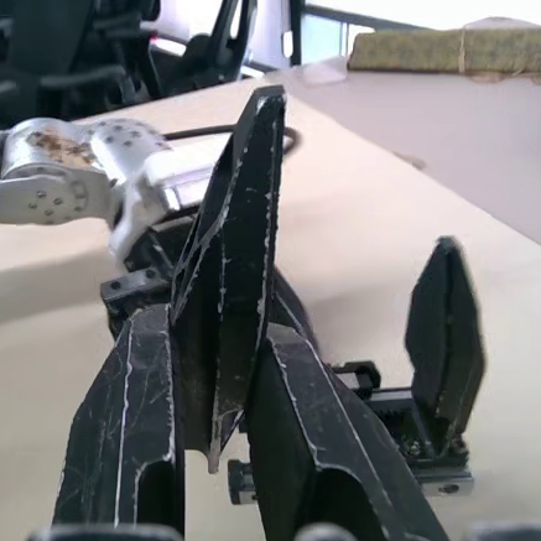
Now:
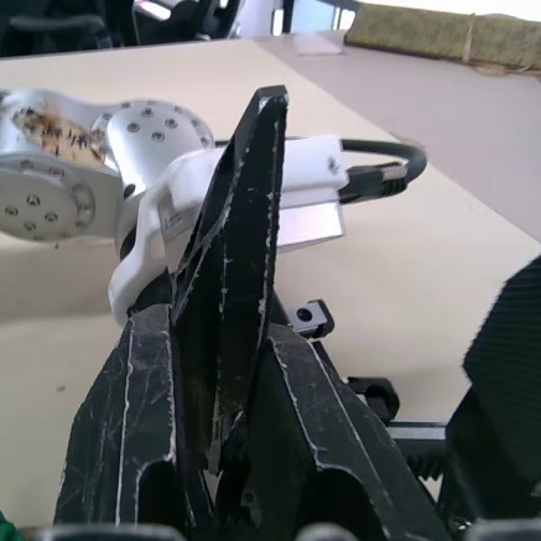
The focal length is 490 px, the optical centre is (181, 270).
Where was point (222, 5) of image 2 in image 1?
[233, 36]
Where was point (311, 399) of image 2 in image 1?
on the gripper
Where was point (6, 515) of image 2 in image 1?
hidden
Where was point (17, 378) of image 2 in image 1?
hidden
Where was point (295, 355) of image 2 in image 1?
on the gripper
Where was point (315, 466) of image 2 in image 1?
on the gripper
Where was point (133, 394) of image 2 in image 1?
on the gripper
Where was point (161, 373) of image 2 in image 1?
on the gripper
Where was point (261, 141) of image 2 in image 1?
on the gripper
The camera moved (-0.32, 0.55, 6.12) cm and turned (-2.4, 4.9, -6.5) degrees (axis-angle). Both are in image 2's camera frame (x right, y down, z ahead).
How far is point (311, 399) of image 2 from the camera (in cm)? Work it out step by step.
Same point in image 1: it moves with the camera, so can't triangulate
Depth: about 6.7 cm
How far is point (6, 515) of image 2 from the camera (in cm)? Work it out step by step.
Same point in image 1: hidden, so can't triangulate
Depth: about 16.6 cm
